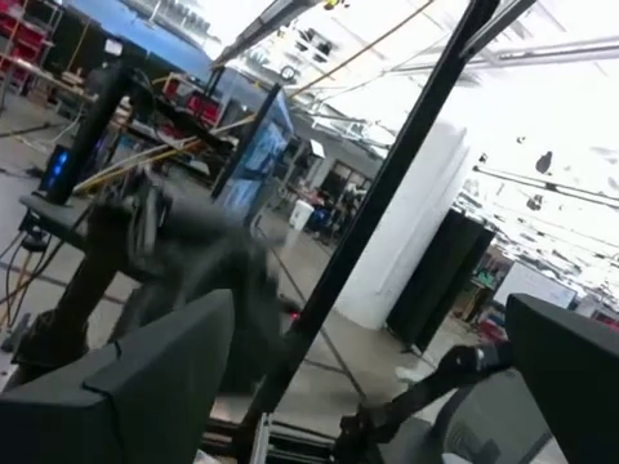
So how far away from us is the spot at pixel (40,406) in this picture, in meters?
About 0.049 meters from the camera.
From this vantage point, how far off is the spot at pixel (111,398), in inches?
It's 2.4 inches away.
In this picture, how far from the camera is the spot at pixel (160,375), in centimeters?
Roughly 7.2 centimeters.
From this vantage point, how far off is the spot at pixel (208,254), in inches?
Estimated at 10.6 inches.
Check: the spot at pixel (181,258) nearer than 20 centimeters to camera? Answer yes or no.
no
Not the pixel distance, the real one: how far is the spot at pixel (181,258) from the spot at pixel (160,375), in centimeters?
It comes to 19.9 centimeters.
